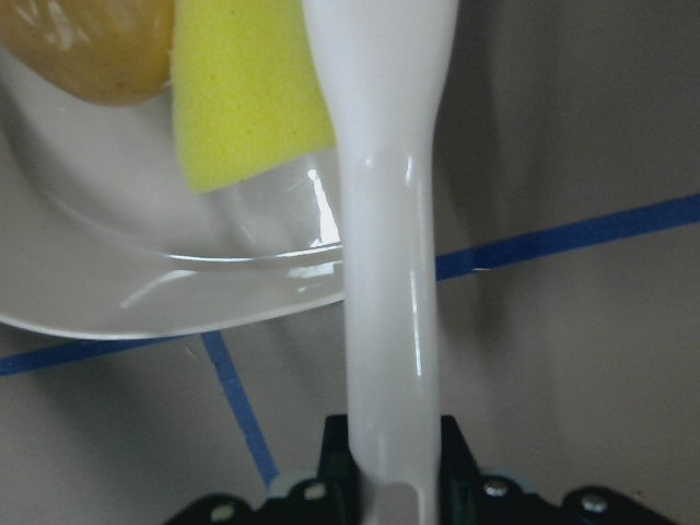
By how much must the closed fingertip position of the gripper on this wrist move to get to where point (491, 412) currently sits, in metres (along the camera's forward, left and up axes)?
(0.054, -0.047, -0.005)

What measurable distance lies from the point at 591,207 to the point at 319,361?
0.404ft

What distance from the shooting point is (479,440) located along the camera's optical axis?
219 millimetres

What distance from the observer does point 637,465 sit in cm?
21.0

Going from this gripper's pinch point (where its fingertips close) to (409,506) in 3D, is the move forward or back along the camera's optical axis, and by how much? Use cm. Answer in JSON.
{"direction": "back", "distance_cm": 3.5}

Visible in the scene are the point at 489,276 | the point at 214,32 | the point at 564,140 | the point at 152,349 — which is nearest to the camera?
the point at 214,32

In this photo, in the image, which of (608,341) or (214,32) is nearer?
(214,32)

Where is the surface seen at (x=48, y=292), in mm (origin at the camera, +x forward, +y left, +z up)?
(181, 108, -10)

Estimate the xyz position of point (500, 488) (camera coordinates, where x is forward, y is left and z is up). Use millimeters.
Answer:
(111, -33, -49)

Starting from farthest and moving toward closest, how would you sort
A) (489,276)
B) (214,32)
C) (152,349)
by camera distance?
(152,349) > (489,276) > (214,32)

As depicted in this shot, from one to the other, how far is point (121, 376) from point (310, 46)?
0.186 meters

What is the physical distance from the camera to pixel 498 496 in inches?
4.30

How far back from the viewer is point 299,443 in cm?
23.8

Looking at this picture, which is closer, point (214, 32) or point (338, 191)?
point (214, 32)

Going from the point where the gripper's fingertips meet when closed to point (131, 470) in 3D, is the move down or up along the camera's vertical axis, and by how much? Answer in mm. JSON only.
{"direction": "down", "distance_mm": 50}

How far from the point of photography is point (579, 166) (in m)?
0.174

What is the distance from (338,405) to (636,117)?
16.1 centimetres

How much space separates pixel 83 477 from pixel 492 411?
21.8 cm

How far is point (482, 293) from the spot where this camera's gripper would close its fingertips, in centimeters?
7.0

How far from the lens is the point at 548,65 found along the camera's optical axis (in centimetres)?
16.5

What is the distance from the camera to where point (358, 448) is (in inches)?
5.01

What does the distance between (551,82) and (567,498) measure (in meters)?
0.126

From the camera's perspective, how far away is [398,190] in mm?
124

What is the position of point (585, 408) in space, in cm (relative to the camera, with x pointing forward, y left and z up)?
(20.5, -9.5, -5.8)

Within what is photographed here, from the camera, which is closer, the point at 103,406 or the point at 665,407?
the point at 665,407

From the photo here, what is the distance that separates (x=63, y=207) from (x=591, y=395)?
0.228 m

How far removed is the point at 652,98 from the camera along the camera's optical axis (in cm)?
16.3
